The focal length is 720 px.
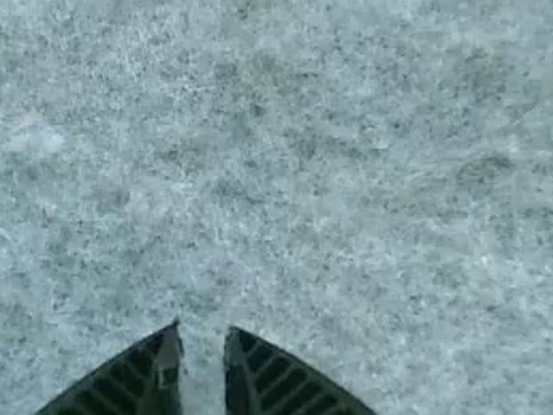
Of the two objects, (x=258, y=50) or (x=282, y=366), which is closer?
(x=282, y=366)

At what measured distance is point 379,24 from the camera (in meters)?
0.138

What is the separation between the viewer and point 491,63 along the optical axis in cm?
13.7

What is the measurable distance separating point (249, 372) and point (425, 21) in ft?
0.238

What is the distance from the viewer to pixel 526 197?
13.5 centimetres

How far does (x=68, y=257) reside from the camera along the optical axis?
134mm

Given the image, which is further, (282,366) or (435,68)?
(435,68)

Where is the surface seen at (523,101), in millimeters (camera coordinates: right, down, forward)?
(45, -19, 136)

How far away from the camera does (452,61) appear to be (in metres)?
0.137

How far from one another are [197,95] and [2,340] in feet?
0.194

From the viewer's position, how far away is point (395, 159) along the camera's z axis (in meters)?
0.135

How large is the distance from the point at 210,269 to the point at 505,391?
5.7 cm

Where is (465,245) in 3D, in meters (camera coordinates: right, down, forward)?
(0.034, 0.007, 0.134)

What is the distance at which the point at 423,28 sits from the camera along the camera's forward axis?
0.138 meters

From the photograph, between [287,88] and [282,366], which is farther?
[287,88]

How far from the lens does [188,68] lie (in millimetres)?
137

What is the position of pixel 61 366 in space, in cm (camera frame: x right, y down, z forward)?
(-4.0, 3.0, 13.2)

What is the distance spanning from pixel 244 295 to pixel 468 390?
43 mm

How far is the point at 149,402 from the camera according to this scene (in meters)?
0.104

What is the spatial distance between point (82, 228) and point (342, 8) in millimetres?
64
